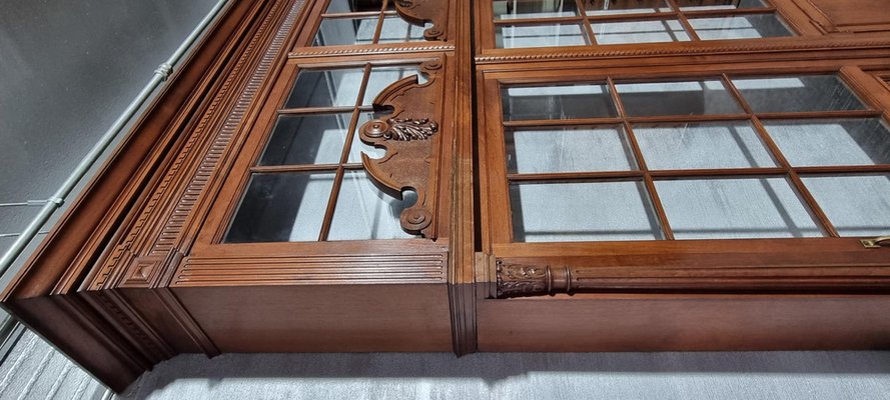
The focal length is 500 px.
Prompt: What gripper opening do I need for the wooden mullion at pixel (654, 175)? Answer in metres.
Response: approximately 0.017 metres

Prompt: Looking at this picture, how long is the glass pane at pixel (735, 208)? Answer in metres.
Response: approximately 0.281 metres

Prompt: Give the true size of the wooden mullion at pixel (654, 175) along its longest axis. Answer in metres.
Response: approximately 0.777 metres

